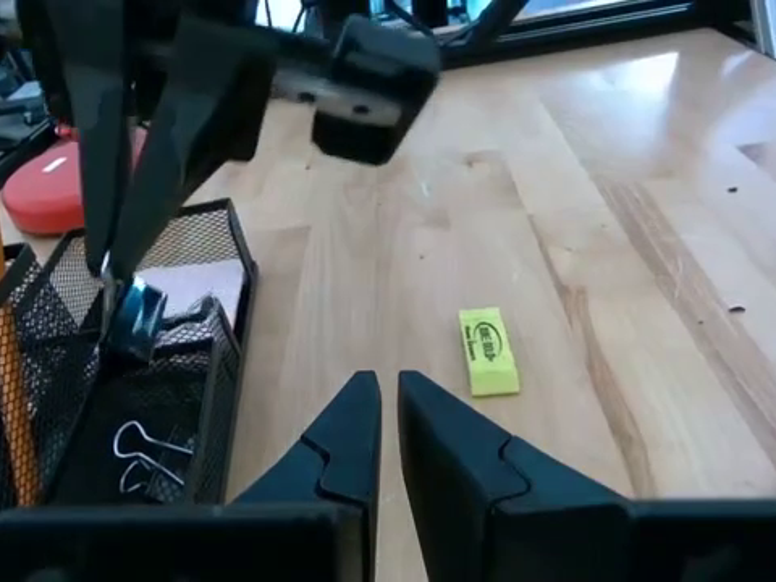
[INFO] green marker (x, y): no green marker in view
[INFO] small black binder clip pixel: (136,317)
